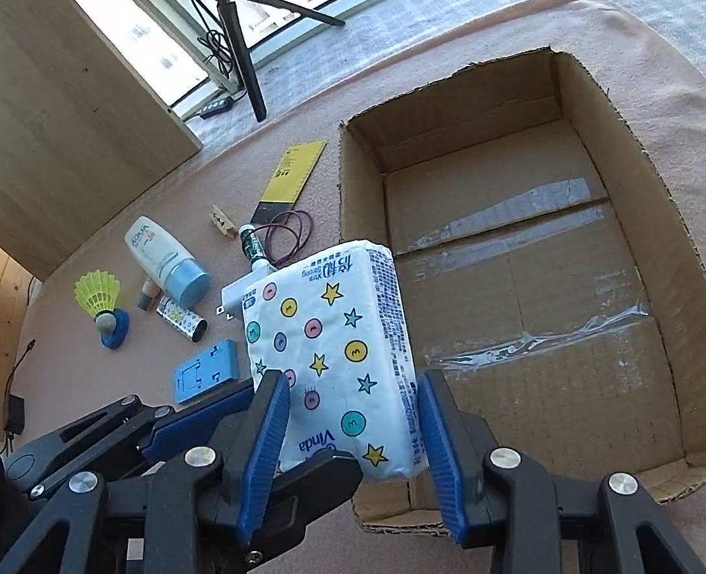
> How much farther away does the point at (344,534) sit than the point at (683,376)? Roughly is fine. Say it as you would aloud.
seven centimetres
> The point at (478,234) or the point at (102,390), farther from camera?
the point at (102,390)
> Estimate the depth separation of the point at (392,23) relative to the point at (245,234). Roughly is fine. Say it as you would aloud.
seven centimetres
> the depth at the point at (430,311)? Roughly is fine. Say it as you would aloud.
twenty-five centimetres
> Estimate, in the real 3D scene, the distance from the point at (430,311) to the point at (392,23). Roughly is fine. Say it as you would aloud.
forty centimetres
> How far is the point at (683,376) located from the point at (344,534)? Roughly is fine. Say it as you would aloud.
twenty-one centimetres
